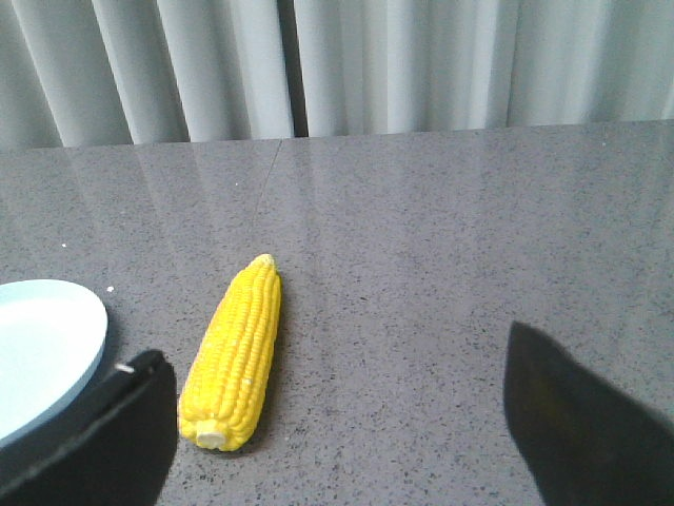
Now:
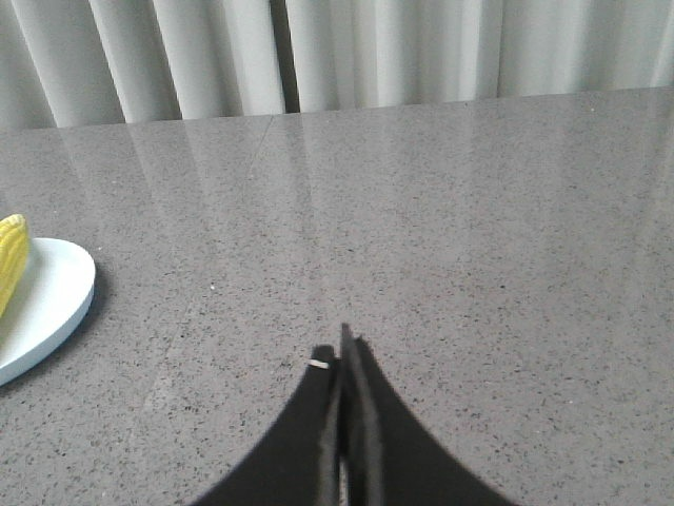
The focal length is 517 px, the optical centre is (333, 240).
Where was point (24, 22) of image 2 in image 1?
[32, 44]
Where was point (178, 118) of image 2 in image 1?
[186, 140]
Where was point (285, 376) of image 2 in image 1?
[300, 444]
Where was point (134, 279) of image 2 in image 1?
[145, 326]
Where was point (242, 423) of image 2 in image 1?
[258, 496]
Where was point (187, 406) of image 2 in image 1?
[202, 475]
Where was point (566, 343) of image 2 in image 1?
hidden
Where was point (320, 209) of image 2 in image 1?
[331, 249]
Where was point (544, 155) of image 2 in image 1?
[556, 195]
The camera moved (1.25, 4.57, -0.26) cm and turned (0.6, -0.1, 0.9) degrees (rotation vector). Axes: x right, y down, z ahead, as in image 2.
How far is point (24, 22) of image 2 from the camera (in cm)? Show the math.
Same point in image 1: (32, 44)
Lens distortion: small
With the camera's turn undone = (32, 44) rotated by (-0.6, 0.1, -0.9) degrees = (31, 55)
Parallax in y = 55 - 22 = 33 px
Pixels from centre = 55 - 240 = -185 px
Depth = (focal length * move down - pixels from centre * move ahead) / parallax = (517 * 4.57 - (-185) * (-0.26)) / 33 = (2362.69 - 48.1) / 33 = 2314.59 / 33 = 70.1 cm
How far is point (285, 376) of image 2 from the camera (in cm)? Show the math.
Same point in image 1: (300, 444)
Lens distortion: small
With the camera's turn undone = (300, 444) rotated by (-0.6, 0.1, -0.9) degrees = (304, 451)
Parallax in y = 451 - 376 = 75 px
Pixels from centre = 451 - 240 = 211 px
Depth = (focal length * move down - pixels from centre * move ahead) / parallax = (517 * 4.57 - 211 * (-0.26)) / 75 = (2362.69 - (-54.86)) / 75 = 2417.55 / 75 = 32.2 cm
